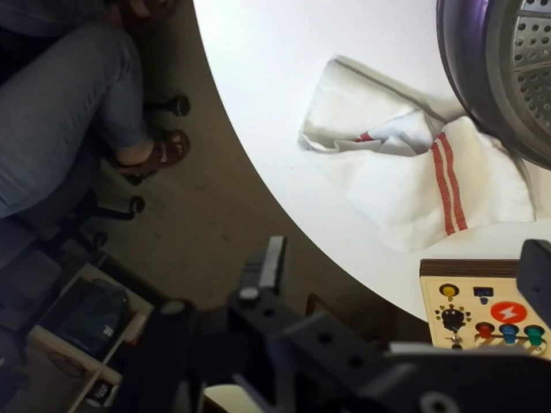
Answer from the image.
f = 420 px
Query: Determine the length of the cloth at pixel column 426, row 174. [centimeters] Format: JSON
Result: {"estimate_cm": 25}
